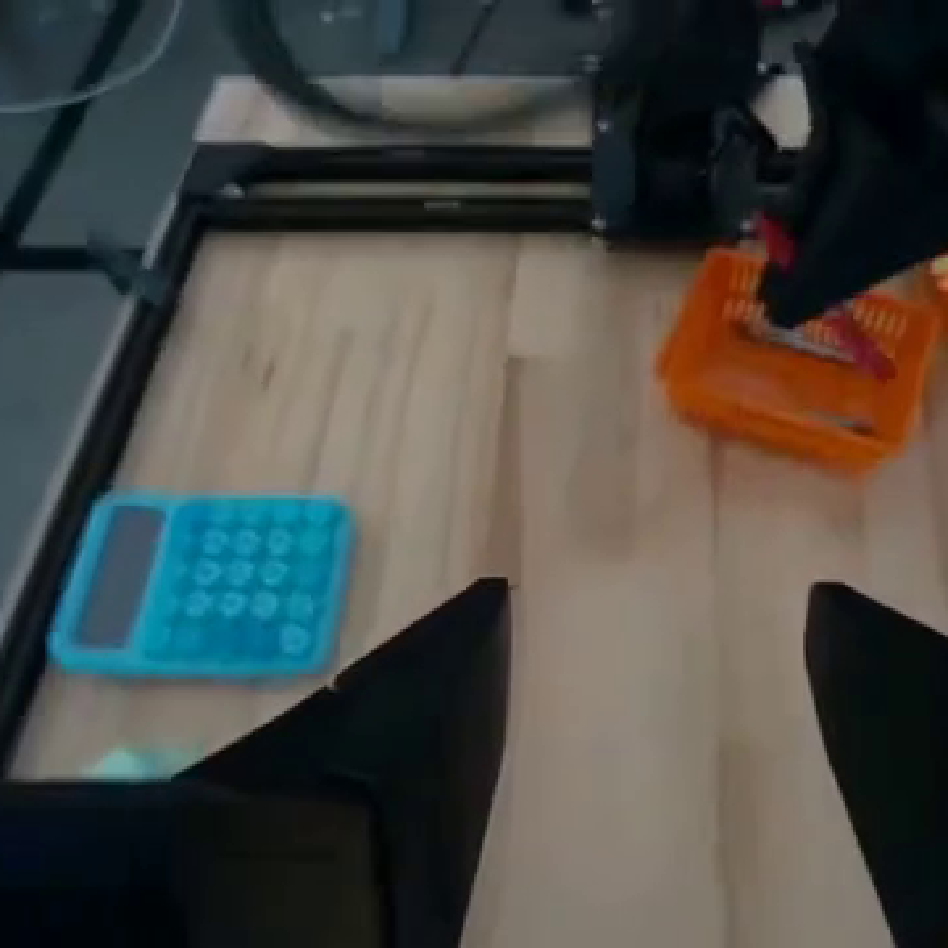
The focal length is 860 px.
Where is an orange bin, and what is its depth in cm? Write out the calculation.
Position in the image: (859, 404)
Edges: (677, 325), (921, 401)
Apparent size = √((921 − 677)² + (401 − 325)²) = 256 px
Physical size ≈ 15.7 cm
Distance = focal length × physical size / apparent size = 860 × 15.7 / 256 = 52.7 cm
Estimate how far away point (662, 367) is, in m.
0.521
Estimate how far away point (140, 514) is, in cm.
51.3
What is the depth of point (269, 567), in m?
0.489
